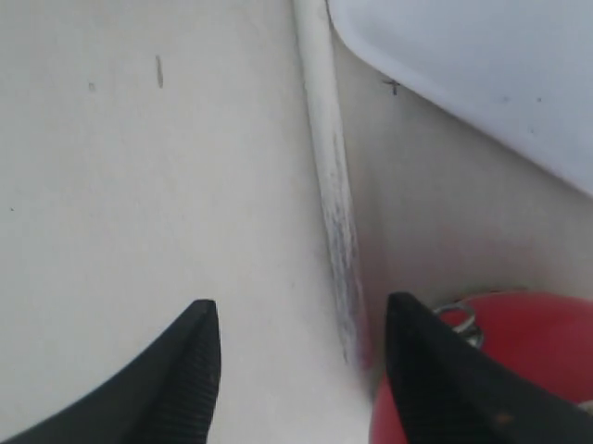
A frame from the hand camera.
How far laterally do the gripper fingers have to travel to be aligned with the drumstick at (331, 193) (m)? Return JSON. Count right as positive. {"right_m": 0.016}
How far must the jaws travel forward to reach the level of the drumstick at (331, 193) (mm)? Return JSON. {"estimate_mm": 98}
